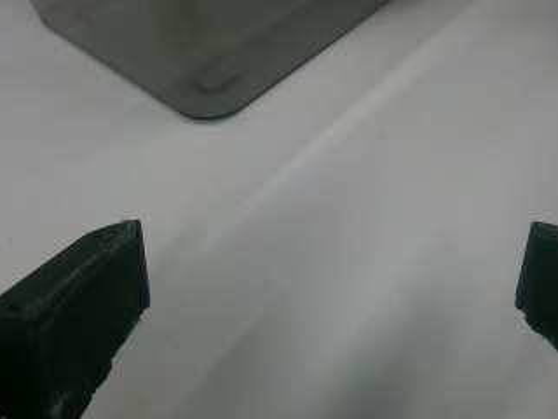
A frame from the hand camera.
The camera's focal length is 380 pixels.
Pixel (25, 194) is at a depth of 16.3 centimetres.
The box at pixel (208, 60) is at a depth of 21.2 centimetres.
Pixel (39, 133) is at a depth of 18.3 centimetres.
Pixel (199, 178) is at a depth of 16.5 centimetres.
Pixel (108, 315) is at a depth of 7.3 centimetres.
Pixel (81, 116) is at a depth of 19.0 centimetres.
